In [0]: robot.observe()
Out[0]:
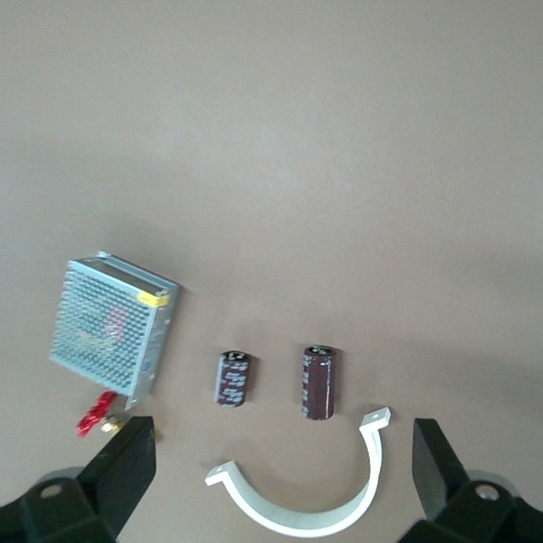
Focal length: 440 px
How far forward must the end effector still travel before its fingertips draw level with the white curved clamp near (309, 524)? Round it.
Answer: Estimated 25 cm.
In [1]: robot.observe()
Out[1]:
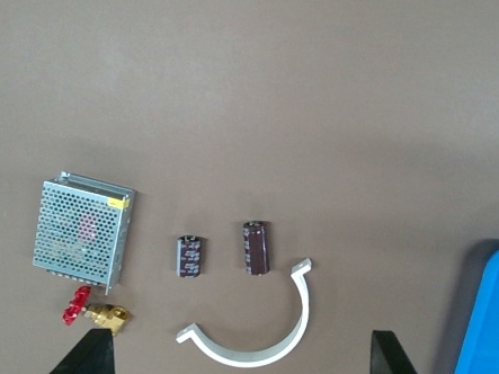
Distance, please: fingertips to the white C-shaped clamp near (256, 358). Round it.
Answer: Close to 43 cm.
